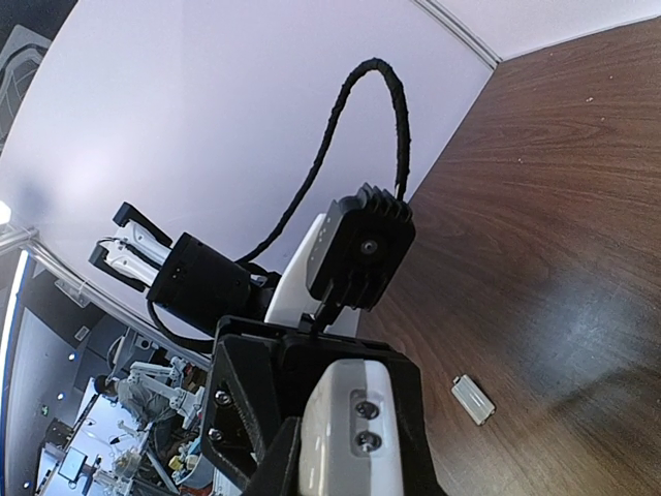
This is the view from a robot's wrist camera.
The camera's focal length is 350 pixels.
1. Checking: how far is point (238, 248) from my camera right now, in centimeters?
Approximately 75.2 cm.
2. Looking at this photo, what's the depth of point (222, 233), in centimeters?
Approximately 73.8 cm.
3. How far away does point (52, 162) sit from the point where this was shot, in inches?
Looks like 24.7 in.
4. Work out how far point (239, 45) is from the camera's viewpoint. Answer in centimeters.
Looks like 65.4 cm.
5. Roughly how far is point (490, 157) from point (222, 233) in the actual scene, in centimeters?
Approximately 55.6 cm.
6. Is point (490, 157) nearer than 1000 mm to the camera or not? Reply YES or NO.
YES
